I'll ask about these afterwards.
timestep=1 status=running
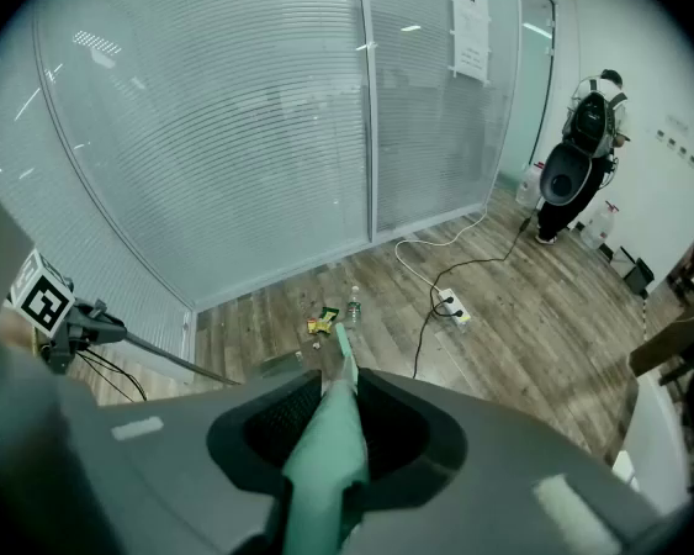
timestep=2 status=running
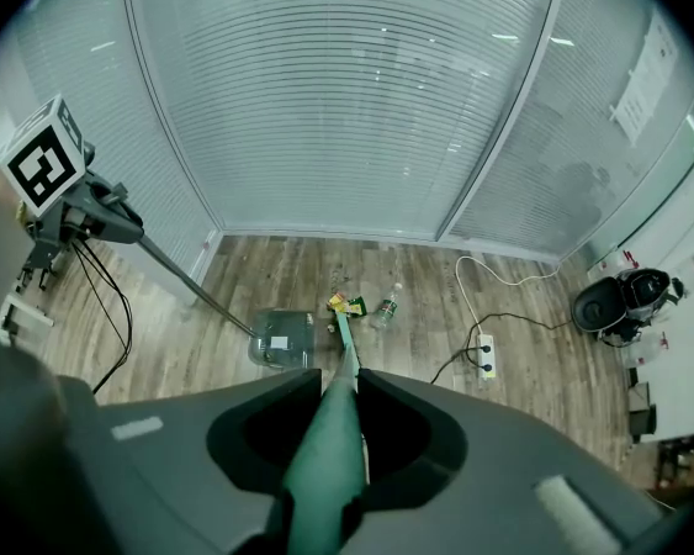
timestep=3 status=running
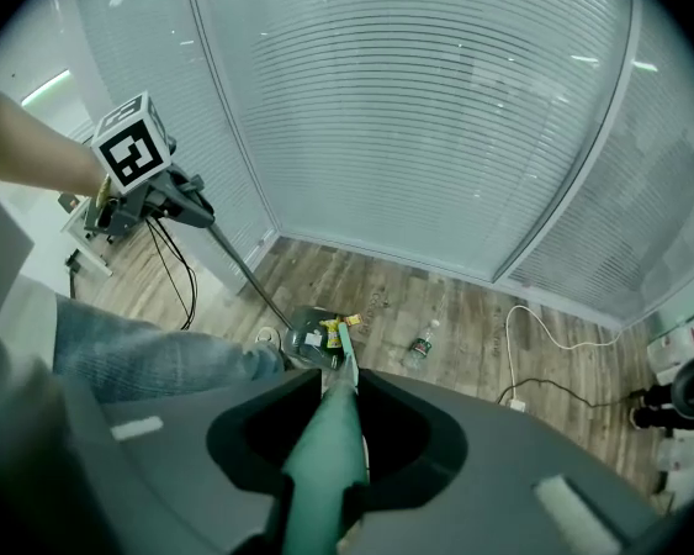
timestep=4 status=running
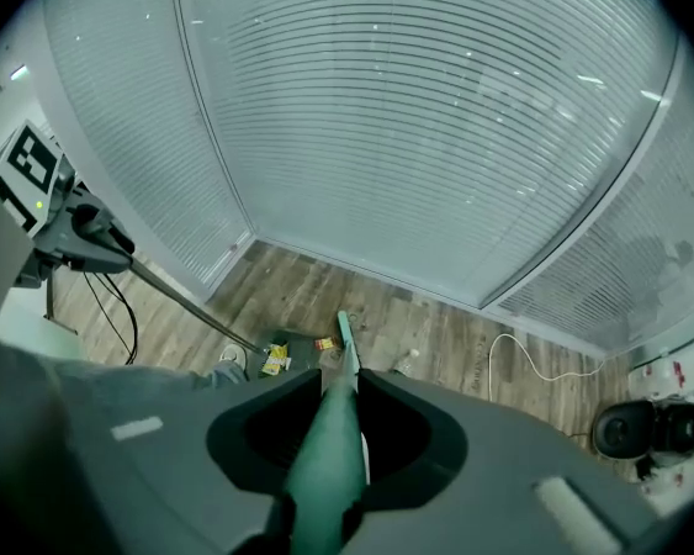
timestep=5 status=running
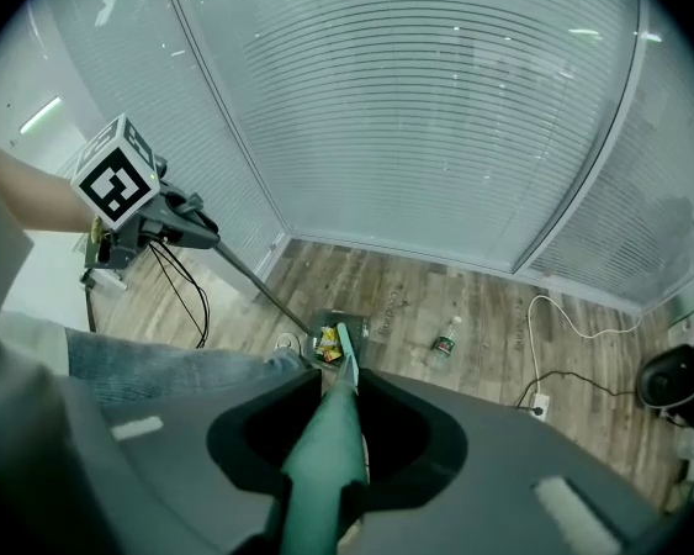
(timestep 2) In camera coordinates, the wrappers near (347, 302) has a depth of 78.2 cm.
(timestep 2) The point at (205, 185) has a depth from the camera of 69.6 cm.
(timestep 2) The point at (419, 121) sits 50.1 cm from the camera.
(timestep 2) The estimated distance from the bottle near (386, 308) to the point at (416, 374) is 29.2 cm.
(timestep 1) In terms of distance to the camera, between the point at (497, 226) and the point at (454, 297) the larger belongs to the point at (497, 226).
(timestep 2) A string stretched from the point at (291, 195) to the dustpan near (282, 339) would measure 62.7 cm.
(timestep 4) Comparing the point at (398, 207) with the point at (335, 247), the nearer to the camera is the point at (398, 207).
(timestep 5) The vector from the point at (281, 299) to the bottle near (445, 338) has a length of 75.3 cm.
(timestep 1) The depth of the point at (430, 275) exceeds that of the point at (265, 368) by 28.3 cm.
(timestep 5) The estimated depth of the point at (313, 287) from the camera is 89.7 cm.
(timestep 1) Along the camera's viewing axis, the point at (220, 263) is 87.3 cm out.
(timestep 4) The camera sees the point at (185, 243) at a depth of 61.3 cm.
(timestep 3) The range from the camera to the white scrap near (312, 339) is 71.5 cm.
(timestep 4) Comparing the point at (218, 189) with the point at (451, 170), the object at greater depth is the point at (218, 189).
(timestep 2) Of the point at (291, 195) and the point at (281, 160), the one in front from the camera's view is the point at (281, 160).
